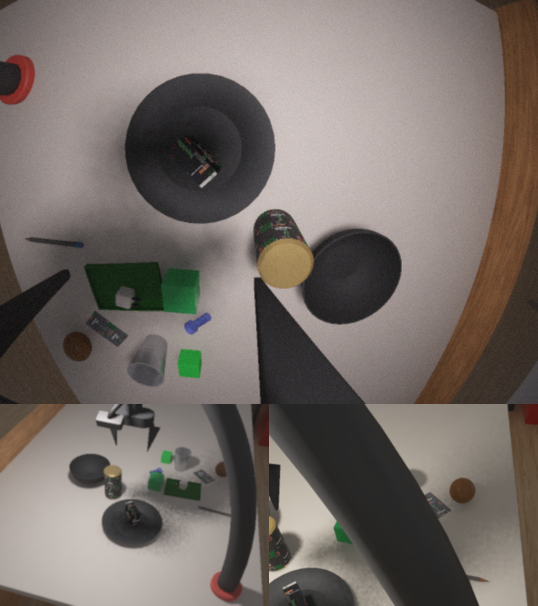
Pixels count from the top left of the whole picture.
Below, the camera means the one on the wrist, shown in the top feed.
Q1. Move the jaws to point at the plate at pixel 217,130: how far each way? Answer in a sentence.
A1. I'd say 0.5 cm right and 6.2 cm up.

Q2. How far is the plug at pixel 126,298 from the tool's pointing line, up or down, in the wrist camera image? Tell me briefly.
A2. 19.9 cm down in the tool frame.

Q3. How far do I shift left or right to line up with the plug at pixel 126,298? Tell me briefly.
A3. 15.8 cm left.

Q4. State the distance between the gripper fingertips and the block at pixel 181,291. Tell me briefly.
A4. Around 29.8 cm to the block at pixel 181,291.

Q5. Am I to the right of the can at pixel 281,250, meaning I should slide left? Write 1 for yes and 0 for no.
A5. 0

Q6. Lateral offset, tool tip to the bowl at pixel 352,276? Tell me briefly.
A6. Approximately 23.0 cm right.

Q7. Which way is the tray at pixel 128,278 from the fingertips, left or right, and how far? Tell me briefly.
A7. Approximately 16.1 cm left.

